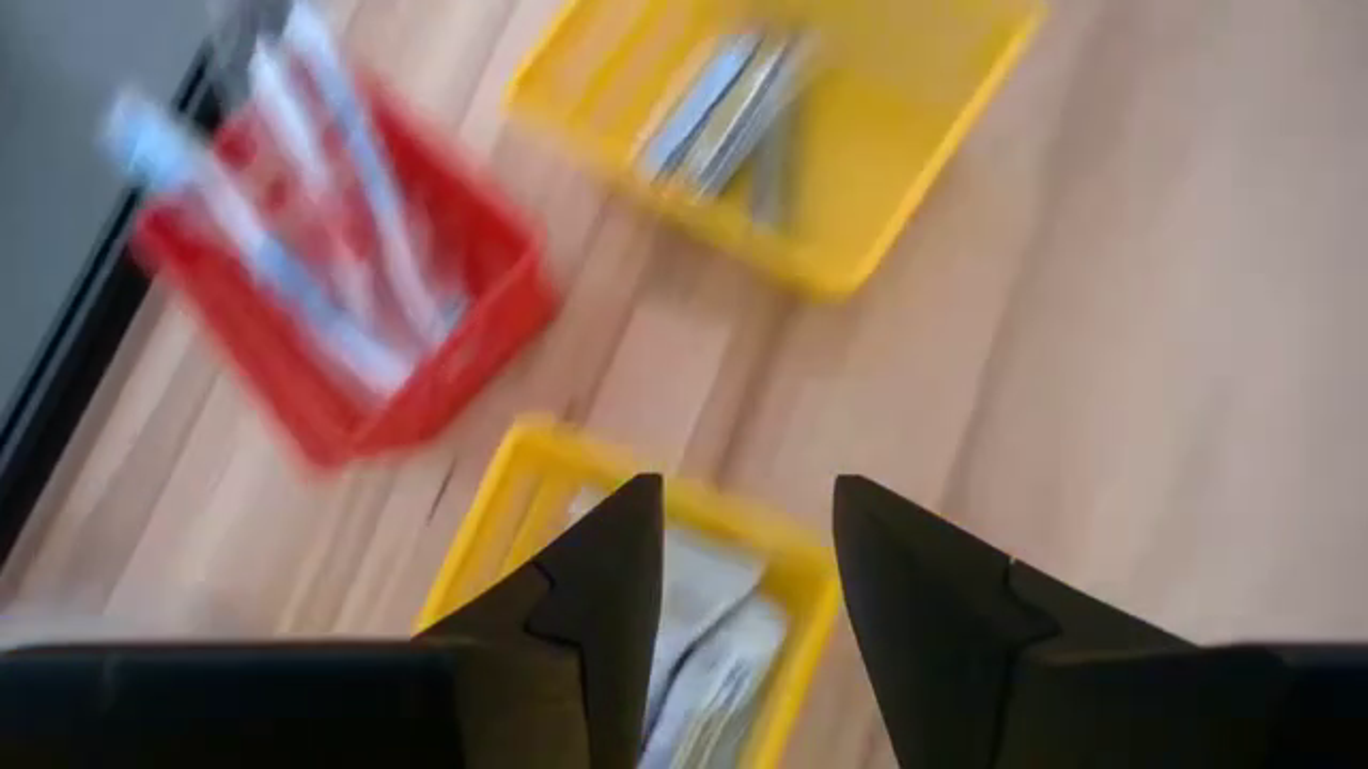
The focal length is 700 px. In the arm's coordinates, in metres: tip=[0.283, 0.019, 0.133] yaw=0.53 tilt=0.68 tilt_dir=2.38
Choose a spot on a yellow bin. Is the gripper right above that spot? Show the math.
Yellow bin: at (552, 471)
Spot straight below the gripper: (802, 558)
Error right in the picture ≈ -0.077 m
Error up in the picture ≈ 0.028 m
Picture right, in the arm's axes = (cos(yaw), sin(yaw)) = (cos(0.53), sin(0.53)) = (0.863, 0.506)
Picture up, in the arm's axes = (-sin(yaw), cos(yaw)) = (-0.506, 0.863)
Move = error right × picture right + error up × picture up = -0.077 × (0.863, 0.506) + 0.028 × (-0.506, 0.863) = (-0.081, -0.015) m
Target = tip + move = (0.283, 0.019) + (-0.081, -0.015) = (0.202, 0.004) m
Length of the move = √((-0.081)² + (-0.015)²) = 0.082 m
Lined up (within 0.02 m)? 0.082 ≥ 0.02, so no
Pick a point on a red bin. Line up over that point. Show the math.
Red bin: at (345, 428)
Spot straight below the gripper: (802, 558)
Error right in the picture ≈ -0.159 m
Error up in the picture ≈ 0.047 m
Picture right, in the arm's axes = (cos(yaw), sin(yaw)) = (cos(0.53), sin(0.53)) = (0.863, 0.506)
Picture up, in the arm's axes = (-sin(yaw), cos(yaw)) = (-0.506, 0.863)
Move = error right × picture right + error up × picture up = -0.159 × (0.863, 0.506) + 0.047 × (-0.506, 0.863) = (-0.161, -0.040) m
Target = tip + move = (0.283, 0.019) + (-0.161, -0.040) = (0.122, -0.021) m
Length of the move = √((-0.161)² + (-0.040)²) = 0.166 m
Lined up to begin with (within 0.02 m)? 0.166 ≥ 0.02, so no
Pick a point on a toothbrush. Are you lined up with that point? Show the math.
Toothbrush: at (154, 148)
Spot straight below the gripper: (802, 558)
Error right in the picture ≈ -0.235 m
Error up in the picture ≈ 0.154 m
Picture right, in the arm's axes = (cos(yaw), sin(yaw)) = (cos(0.53), sin(0.53)) = (0.863, 0.506)
Picture up, in the arm's axes = (-sin(yaw), cos(yaw)) = (-0.506, 0.863)
Move = error right × picture right + error up × picture up = -0.235 × (0.863, 0.506) + 0.154 × (-0.506, 0.863) = (-0.281, 0.014) m
Target = tip + move = (0.283, 0.019) + (-0.281, 0.014) = (0.002, 0.033) m
Length of the move = √((-0.281)² + 0.014²) = 0.281 m
Lined up (within 0.02 m)? 0.281 ≥ 0.02, so no
